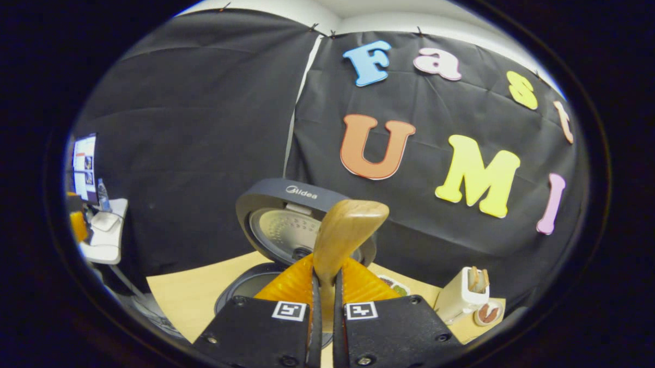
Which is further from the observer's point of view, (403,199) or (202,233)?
(202,233)

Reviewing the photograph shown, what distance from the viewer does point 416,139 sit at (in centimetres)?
64.7

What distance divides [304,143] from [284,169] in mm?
186

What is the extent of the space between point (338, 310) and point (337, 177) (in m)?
0.770

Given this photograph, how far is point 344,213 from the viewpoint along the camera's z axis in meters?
0.087

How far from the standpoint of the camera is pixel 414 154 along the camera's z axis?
655mm

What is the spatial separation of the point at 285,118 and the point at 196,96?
0.571 meters

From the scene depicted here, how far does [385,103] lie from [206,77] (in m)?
0.980

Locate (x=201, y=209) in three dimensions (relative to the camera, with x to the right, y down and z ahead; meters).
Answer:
(-0.754, 0.170, 0.847)

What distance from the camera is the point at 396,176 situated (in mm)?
695

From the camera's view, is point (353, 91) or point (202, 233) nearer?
point (353, 91)

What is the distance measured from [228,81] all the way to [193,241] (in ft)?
3.764

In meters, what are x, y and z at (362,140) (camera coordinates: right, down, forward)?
(0.157, -0.218, 0.748)

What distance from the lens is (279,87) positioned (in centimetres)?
71.4

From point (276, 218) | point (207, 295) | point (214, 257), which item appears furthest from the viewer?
point (214, 257)

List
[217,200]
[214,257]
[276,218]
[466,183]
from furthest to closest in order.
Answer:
[214,257] → [217,200] → [466,183] → [276,218]

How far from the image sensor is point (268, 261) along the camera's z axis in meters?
0.574

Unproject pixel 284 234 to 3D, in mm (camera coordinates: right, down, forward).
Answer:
(-76, 103, 293)

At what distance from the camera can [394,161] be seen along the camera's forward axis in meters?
0.696

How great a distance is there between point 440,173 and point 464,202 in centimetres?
17.8

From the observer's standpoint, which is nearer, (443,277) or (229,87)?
(443,277)

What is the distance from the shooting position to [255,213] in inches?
9.75

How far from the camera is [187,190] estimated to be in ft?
2.646
